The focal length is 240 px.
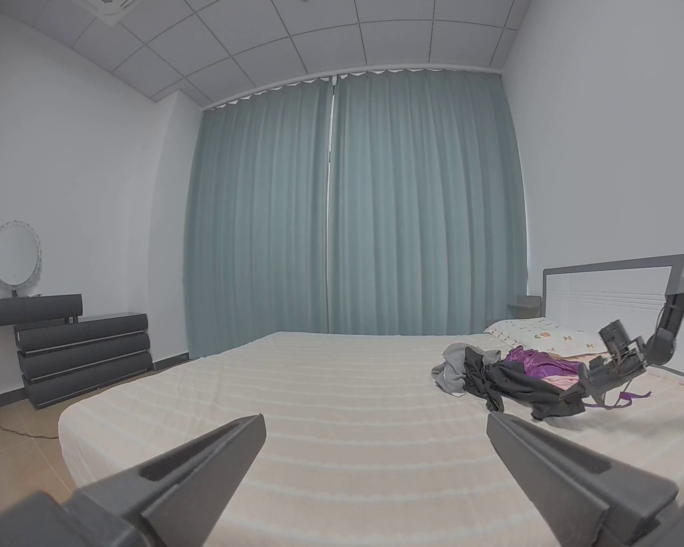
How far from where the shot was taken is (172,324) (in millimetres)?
2247

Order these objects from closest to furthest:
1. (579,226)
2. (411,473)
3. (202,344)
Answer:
(411,473)
(579,226)
(202,344)

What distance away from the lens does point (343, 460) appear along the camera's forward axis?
37.9 centimetres

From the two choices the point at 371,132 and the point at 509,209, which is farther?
the point at 371,132

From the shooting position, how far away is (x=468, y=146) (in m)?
1.811

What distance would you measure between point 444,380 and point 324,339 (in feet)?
3.097

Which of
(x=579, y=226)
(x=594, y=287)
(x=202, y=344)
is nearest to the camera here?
(x=594, y=287)

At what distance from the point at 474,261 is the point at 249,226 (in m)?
2.012

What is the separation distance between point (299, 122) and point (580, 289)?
2639 mm

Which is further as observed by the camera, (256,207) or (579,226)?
(256,207)

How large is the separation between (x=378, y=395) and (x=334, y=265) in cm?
144.2

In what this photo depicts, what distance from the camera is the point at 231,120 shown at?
242.0 centimetres

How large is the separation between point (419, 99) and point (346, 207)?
125.0cm

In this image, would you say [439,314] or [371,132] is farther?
[371,132]

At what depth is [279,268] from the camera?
2.146 metres

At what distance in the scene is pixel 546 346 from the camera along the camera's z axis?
2.636ft

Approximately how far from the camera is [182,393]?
653 mm

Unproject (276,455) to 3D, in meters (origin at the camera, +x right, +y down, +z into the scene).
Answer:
(-0.141, 0.352, 0.397)

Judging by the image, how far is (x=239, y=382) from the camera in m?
0.774

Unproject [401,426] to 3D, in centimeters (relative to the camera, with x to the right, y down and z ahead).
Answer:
(13.1, 35.4, 48.2)

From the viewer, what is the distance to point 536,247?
59.10 inches

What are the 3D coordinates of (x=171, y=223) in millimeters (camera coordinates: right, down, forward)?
(-1779, -545, 2293)

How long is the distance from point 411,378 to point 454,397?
197 millimetres
